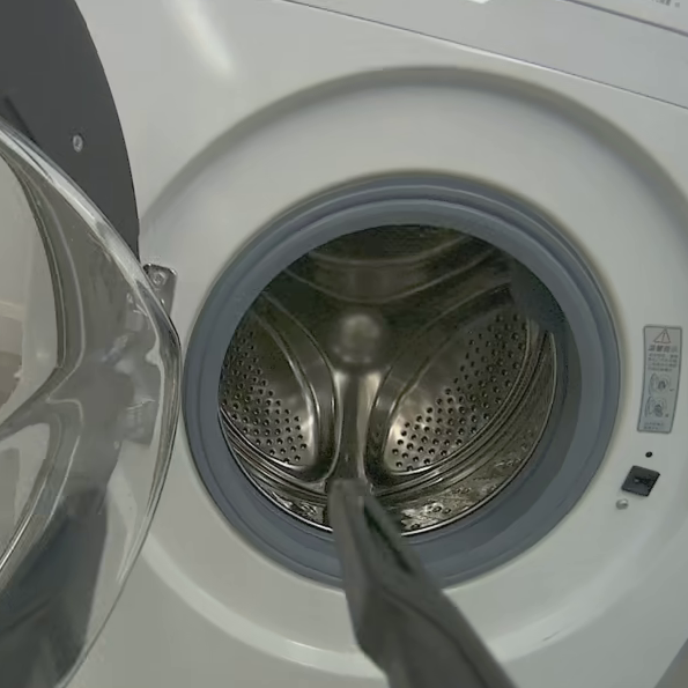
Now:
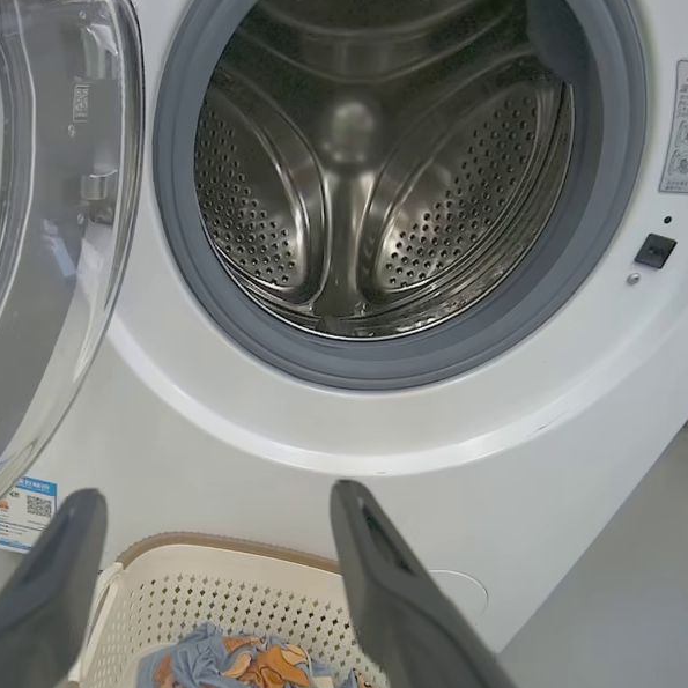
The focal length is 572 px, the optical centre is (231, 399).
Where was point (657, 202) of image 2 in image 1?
[637, 440]
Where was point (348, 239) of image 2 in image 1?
[356, 428]
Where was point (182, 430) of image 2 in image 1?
[194, 624]
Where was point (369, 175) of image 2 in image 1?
[375, 374]
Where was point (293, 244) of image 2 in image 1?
[304, 428]
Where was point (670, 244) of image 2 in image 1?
[653, 475]
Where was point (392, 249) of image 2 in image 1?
[398, 436]
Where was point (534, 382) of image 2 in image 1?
[537, 593]
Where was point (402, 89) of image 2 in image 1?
[404, 306]
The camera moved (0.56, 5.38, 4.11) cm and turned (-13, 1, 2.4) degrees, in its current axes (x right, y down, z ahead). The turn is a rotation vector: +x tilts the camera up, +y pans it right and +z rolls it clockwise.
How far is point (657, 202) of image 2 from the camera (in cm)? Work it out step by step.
Match in image 1: (637, 440)
Lens distortion: too large to triangulate
Depth by eye: about 36.6 cm
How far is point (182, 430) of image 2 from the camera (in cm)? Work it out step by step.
Match in image 1: (194, 624)
Lens distortion: small
Without the rotation = (194, 624) rotated by (13, -1, -2.4) degrees = (193, 486)
Parallax in y = 486 - 430 = 56 px
Pixels from centre = 486 - 399 = 87 px
Depth = (focal length * move down - pixels from centre * move ahead) / parallax = (572 * 5.38 - 87 * 4.11) / 56 = (3077.36 - 357.57) / 56 = 2719.79 / 56 = 48.6 cm
